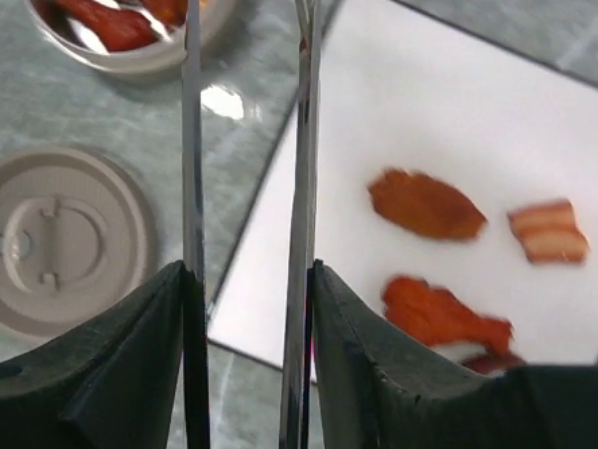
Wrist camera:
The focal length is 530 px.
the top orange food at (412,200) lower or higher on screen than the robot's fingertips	higher
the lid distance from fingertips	0.19 m
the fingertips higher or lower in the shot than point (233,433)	higher
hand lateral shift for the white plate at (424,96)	0.09 m to the right
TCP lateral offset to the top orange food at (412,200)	0.08 m to the right
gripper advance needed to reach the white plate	0.16 m
